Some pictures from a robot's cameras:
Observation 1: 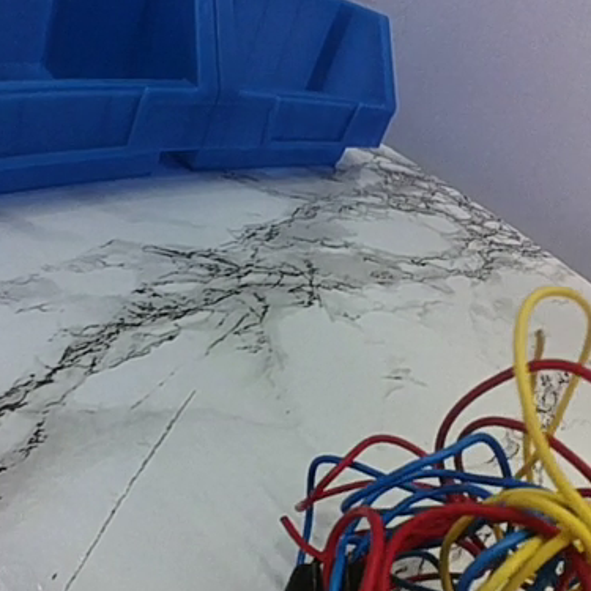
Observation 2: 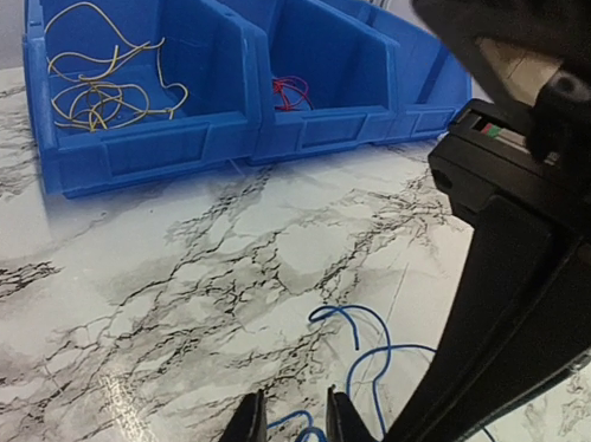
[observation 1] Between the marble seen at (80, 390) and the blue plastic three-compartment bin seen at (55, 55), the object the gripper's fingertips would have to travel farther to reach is the blue plastic three-compartment bin.
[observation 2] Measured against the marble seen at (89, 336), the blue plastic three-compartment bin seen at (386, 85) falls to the right in the image.
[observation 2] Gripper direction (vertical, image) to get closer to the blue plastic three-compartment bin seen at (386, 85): up.
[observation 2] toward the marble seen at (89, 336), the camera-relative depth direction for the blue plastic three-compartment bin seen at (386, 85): closer
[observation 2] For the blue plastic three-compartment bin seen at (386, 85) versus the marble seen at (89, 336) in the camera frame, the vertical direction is up.
